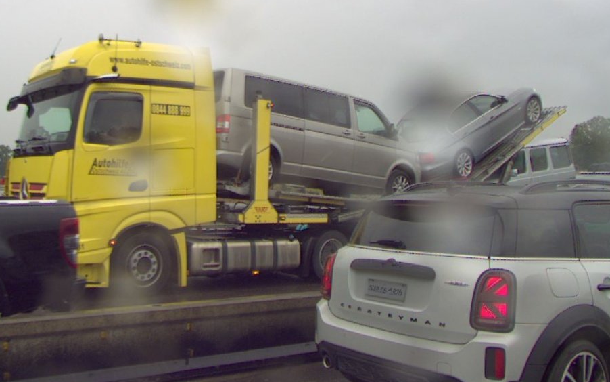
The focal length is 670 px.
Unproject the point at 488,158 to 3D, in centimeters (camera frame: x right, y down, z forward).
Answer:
(391, -67, 1550)

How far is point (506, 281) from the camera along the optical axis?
12.9 ft

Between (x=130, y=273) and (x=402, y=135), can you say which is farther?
(x=402, y=135)

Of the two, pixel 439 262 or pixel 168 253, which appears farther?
pixel 168 253

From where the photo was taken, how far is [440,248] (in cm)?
380

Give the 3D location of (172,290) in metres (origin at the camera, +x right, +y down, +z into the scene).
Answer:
(-1.93, 1.39, 9.53)

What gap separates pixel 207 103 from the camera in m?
10.0

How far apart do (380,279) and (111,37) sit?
6665 mm

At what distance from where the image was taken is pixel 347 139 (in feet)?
39.5

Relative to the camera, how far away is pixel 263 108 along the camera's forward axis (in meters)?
11.0

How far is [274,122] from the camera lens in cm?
1104

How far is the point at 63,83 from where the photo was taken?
33.7ft

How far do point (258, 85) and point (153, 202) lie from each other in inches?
112

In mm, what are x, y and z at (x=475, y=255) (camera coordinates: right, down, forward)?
(902, 338, 3848)

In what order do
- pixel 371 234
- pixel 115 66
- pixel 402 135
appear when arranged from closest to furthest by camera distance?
pixel 371 234 → pixel 115 66 → pixel 402 135

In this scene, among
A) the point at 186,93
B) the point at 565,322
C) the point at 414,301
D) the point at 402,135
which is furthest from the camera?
the point at 402,135

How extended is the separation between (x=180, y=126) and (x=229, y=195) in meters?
1.33

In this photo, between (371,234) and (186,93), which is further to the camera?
(186,93)

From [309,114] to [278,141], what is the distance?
0.69 metres

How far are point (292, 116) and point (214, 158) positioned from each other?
173 centimetres

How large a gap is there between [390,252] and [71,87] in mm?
7692

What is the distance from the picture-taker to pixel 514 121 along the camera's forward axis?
15.9m

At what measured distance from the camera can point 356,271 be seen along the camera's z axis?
152 inches
